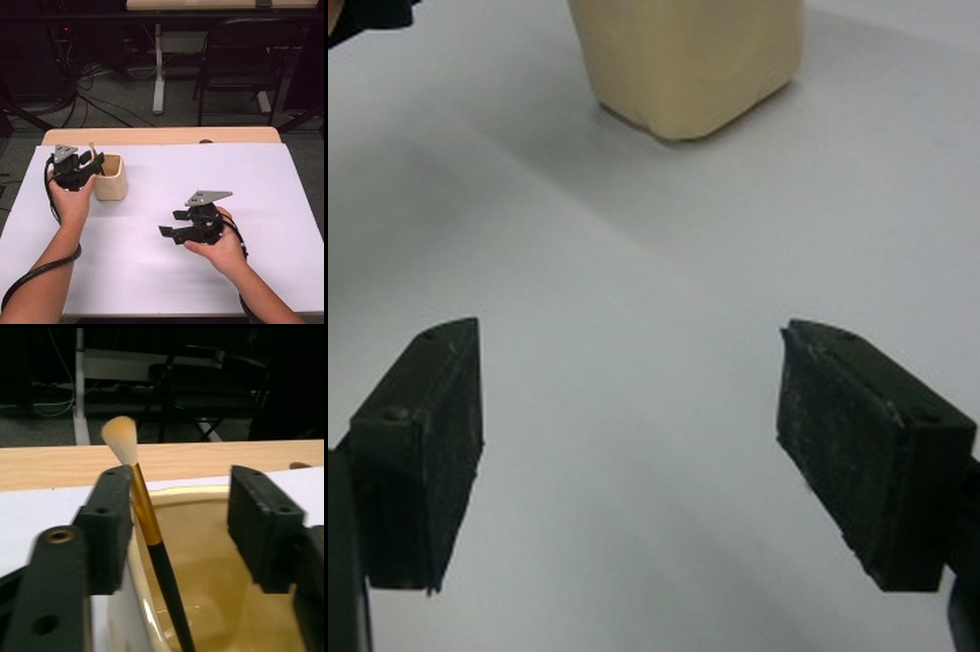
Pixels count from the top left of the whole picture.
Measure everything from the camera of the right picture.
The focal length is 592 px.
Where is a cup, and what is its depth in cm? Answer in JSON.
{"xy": [687, 64], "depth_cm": 22.5}
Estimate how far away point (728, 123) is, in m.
0.265
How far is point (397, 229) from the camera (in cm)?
27.6
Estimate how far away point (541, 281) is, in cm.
23.2
